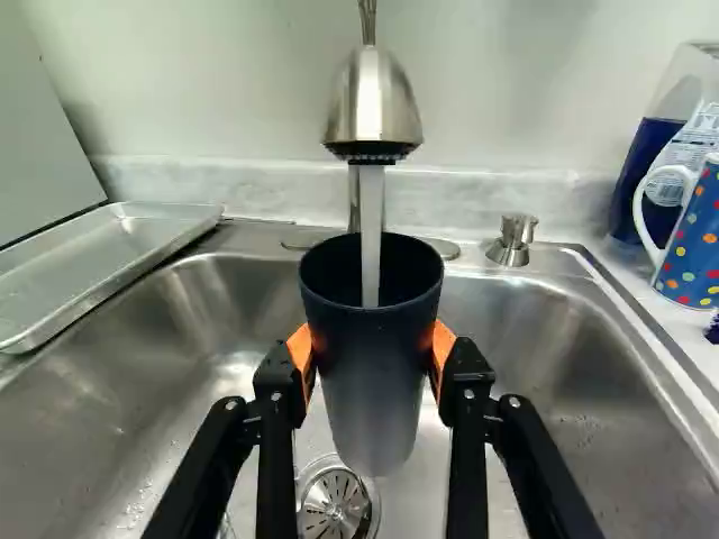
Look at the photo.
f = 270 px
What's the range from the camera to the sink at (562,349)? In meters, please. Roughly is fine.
0.30 m.
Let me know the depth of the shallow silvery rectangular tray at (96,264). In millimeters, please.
350 mm.
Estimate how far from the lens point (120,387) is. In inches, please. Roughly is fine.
12 in.
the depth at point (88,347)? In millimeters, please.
264 mm.
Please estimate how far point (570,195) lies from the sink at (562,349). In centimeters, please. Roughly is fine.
22 cm.
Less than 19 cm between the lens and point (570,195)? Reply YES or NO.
NO.
